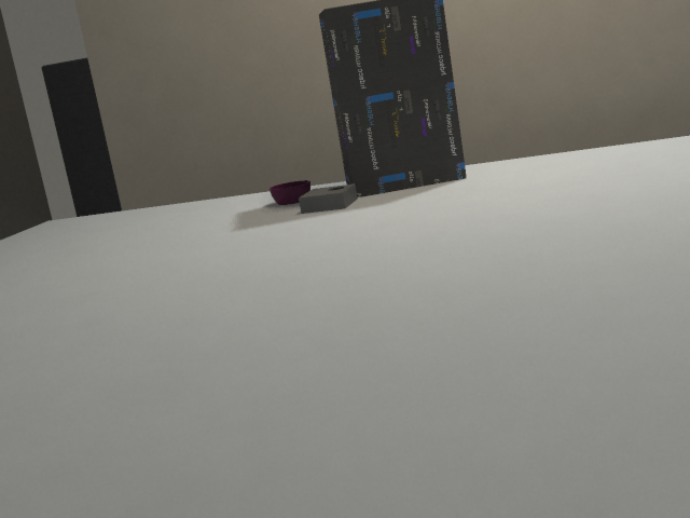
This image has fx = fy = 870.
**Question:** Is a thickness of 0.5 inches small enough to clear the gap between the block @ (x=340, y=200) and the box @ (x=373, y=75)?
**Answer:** no

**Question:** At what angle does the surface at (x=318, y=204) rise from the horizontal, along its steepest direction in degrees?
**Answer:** 90

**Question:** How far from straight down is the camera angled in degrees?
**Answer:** 77

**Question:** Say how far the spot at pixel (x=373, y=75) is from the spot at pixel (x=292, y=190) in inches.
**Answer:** 7.6

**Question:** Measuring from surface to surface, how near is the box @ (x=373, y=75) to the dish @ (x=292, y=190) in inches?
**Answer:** 2.1

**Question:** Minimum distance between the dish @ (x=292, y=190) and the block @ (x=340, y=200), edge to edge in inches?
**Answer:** 1.3

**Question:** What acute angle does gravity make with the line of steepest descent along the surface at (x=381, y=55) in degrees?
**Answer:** 0

